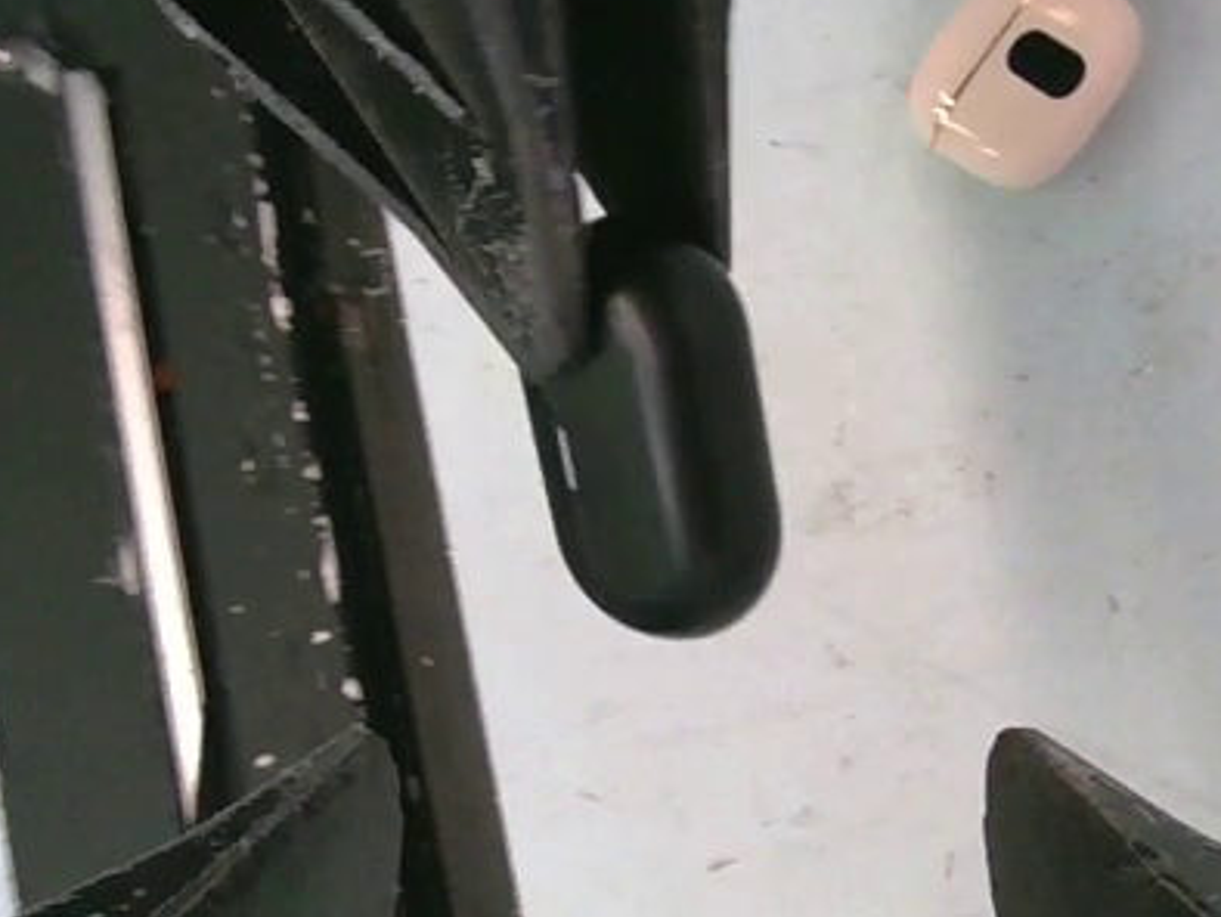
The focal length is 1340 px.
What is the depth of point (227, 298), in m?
0.39
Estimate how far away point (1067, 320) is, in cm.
33.3
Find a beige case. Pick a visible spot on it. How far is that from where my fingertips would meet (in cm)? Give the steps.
Where the fingertips would meet: pixel (686, 757), depth: about 14.9 cm
Beige case: pixel (996, 128), depth: about 31.9 cm
Ahead = object depth - fingertip depth = 31.9 - 14.9 = 17.0 cm
Right of the fingertips: about 7.3 cm
Down from the fingertips: about -13.0 cm
Straight-line distance = sqrt(ahead^2 + right^2 + down^2) = sqrt(17.0^2 + 7.3^2 + (-13.0)^2) = 22.6 cm
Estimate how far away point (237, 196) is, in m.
0.39
